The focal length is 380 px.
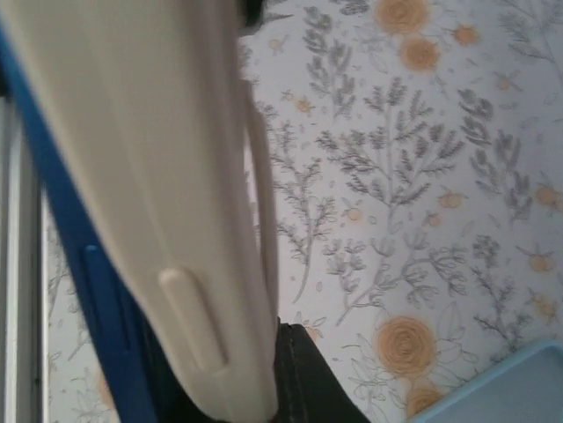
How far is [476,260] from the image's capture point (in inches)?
10.52

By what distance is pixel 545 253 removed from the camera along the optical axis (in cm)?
26.4

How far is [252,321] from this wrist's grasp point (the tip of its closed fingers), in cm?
4.6

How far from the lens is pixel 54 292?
0.944 ft

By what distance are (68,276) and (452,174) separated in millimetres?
305

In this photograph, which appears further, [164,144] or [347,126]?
[347,126]

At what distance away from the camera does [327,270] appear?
274 mm

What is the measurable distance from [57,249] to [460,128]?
33.0 centimetres

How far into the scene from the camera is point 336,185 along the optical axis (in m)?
0.287

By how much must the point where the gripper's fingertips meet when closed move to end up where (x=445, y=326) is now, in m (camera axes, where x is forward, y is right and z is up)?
(0.164, 0.114, -0.042)

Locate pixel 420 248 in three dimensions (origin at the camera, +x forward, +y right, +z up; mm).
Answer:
(272, 96, -26)

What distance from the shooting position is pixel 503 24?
30.4cm

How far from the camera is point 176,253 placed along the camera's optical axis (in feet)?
0.147

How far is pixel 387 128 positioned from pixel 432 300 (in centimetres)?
12.9

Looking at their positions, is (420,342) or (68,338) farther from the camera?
(68,338)

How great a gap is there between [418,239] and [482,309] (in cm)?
6.1

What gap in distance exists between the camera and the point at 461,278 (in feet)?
0.870

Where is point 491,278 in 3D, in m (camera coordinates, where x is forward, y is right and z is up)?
(0.264, 0.141, -0.045)

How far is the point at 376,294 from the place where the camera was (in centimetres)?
26.7

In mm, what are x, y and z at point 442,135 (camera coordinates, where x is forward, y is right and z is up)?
(289, 118, 56)

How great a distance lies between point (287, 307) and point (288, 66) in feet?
0.631

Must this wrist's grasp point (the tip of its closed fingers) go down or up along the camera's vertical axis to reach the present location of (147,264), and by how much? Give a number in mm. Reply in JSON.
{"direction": "up", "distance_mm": 28}

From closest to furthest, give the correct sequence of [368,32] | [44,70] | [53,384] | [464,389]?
[44,70] → [464,389] → [53,384] → [368,32]

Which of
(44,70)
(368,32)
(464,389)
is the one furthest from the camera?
(368,32)

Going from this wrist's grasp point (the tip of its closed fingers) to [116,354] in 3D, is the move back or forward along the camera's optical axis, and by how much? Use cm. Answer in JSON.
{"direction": "back", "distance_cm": 3.9}

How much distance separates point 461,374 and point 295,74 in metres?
0.249

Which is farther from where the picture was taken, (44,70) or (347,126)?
(347,126)
